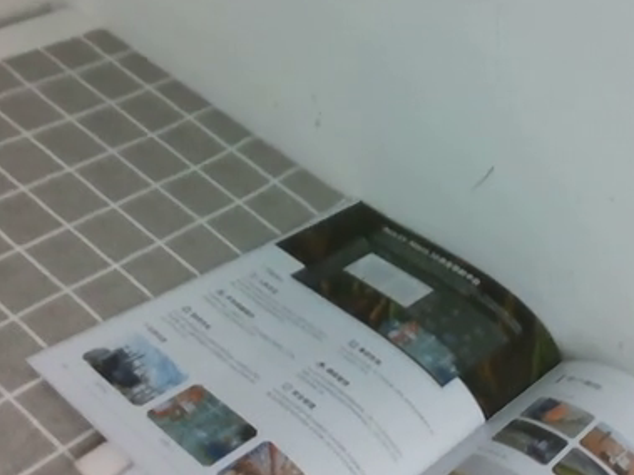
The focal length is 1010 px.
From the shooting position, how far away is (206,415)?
0.586 meters

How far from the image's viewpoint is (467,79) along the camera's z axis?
0.666 meters

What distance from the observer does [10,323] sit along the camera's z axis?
63.2 centimetres

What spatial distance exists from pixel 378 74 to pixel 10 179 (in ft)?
0.877

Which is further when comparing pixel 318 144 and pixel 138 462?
pixel 318 144

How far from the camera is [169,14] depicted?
83.2 cm

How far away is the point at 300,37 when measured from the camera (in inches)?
29.45

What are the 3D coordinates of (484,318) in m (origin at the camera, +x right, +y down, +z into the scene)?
(0.113, 0.055, 0.680)

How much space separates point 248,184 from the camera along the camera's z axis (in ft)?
2.544

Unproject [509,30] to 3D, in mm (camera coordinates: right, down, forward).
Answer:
(120, -129, 628)

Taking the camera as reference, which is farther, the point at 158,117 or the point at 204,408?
the point at 158,117

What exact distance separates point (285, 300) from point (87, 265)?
131 millimetres

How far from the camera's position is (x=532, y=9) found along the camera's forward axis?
0.610 m

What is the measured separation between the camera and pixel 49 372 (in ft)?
1.987

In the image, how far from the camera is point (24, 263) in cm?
67.1

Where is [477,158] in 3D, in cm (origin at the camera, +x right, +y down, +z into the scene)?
(11.0, -5.5, 68.9)

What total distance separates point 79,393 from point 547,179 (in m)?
0.321

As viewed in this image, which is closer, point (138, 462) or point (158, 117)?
point (138, 462)

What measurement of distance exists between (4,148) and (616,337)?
0.454 metres

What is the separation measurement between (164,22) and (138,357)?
332 mm

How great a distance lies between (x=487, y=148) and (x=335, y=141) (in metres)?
0.138
